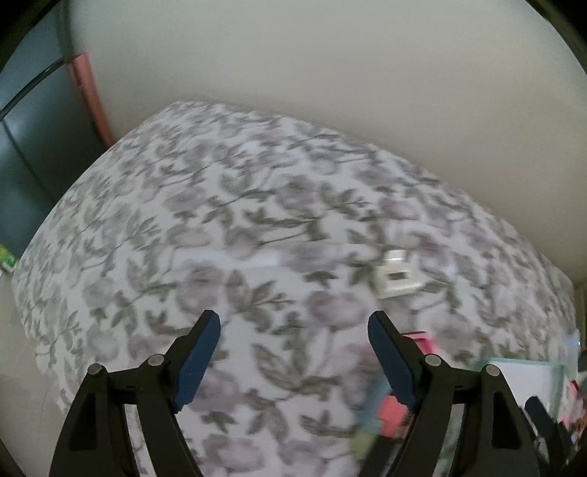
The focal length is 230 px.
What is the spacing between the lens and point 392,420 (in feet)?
0.52

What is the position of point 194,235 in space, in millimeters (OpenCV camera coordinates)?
(-133, -6, 289)

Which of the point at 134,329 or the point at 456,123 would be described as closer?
the point at 134,329

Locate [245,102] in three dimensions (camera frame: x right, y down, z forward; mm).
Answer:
(-119, -340, 495)

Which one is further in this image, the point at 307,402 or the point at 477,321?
the point at 477,321

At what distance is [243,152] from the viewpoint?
1.266 feet

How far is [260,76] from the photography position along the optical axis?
16.82 inches

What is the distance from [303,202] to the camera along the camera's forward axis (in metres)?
0.32

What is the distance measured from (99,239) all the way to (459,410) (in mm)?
576

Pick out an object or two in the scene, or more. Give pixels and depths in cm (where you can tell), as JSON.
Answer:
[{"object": "coral strip", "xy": [90, 96]}, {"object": "tray", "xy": [527, 367]}, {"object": "dark panel", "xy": [26, 137]}, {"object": "bedspread", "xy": [255, 220], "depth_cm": 30.4}]

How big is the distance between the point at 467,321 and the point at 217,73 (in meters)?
0.72

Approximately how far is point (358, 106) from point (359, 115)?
20 millimetres

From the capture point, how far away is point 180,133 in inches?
17.19

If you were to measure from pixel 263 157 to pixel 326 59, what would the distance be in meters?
0.24

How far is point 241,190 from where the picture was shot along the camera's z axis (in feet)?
1.09

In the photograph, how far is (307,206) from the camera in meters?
0.32

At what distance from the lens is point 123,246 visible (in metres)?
0.28
